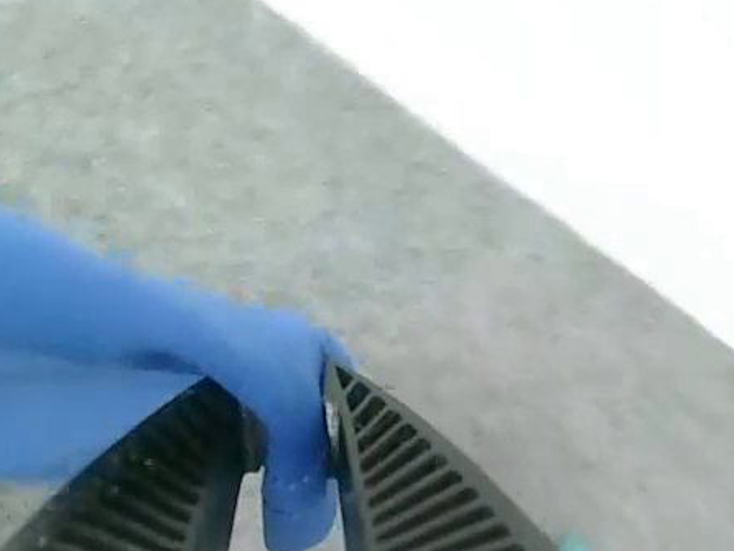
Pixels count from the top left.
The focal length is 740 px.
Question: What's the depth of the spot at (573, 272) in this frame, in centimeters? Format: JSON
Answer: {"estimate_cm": 50.9}

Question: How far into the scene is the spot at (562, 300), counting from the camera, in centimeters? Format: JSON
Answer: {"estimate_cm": 49.5}

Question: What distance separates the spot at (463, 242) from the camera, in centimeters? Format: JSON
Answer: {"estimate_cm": 48.1}

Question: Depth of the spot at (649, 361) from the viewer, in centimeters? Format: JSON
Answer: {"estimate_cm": 50.6}

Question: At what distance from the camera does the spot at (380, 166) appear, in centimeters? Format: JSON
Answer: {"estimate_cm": 47.7}

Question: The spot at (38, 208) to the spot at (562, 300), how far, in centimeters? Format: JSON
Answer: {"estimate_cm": 32.4}

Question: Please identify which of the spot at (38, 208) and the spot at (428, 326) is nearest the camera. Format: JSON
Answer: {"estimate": "spot at (38, 208)"}

